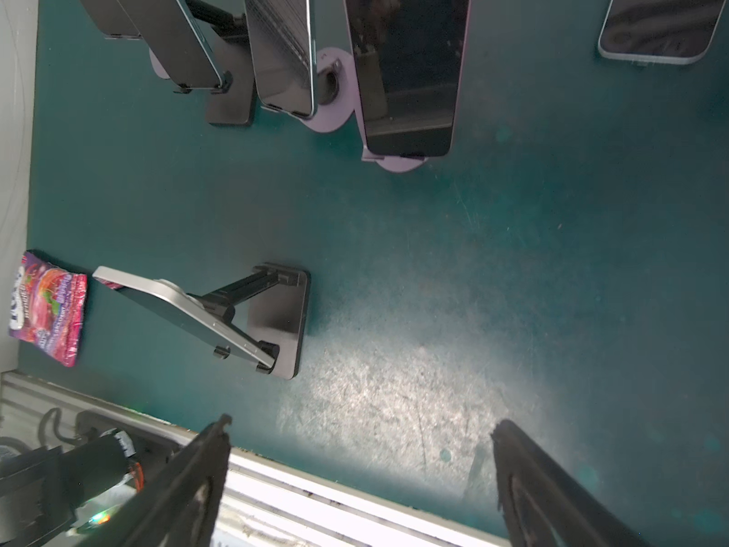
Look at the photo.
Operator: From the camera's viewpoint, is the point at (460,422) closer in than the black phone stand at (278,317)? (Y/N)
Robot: Y
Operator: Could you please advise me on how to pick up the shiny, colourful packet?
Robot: Grip it gently by an edge, as the soft wrapper could crumple or tear.
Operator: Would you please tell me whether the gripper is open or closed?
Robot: The gripper is open, with its two dark fingers spread well apart.
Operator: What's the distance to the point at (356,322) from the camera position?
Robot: Around 12.7in
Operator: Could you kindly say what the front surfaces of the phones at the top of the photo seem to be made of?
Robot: They seem to be made of smooth, reflective glass.
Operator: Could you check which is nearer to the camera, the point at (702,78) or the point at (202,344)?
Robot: The point at (702,78)
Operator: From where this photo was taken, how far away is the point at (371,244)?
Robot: Around 12.5in
